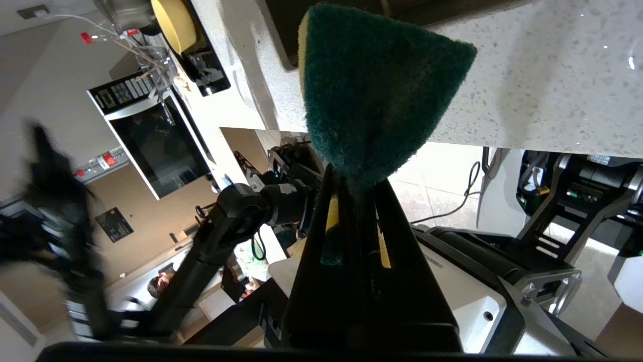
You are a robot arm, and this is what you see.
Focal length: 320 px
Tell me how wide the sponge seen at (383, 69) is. roughly 43mm
